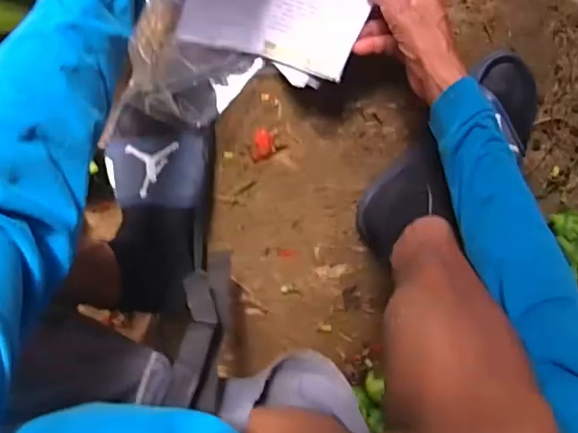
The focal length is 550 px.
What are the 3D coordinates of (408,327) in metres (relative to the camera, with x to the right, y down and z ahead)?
(0.080, 0.072, 0.351)

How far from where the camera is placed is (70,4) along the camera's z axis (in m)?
0.307

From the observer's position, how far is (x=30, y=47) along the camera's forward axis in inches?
11.03

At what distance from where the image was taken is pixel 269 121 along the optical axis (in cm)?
59.5

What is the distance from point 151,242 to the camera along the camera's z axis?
22.26 inches

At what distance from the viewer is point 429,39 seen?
448mm

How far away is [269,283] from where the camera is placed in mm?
720

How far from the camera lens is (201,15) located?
0.459 meters

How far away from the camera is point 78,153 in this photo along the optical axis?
0.306 metres

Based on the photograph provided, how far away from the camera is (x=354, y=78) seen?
578 mm
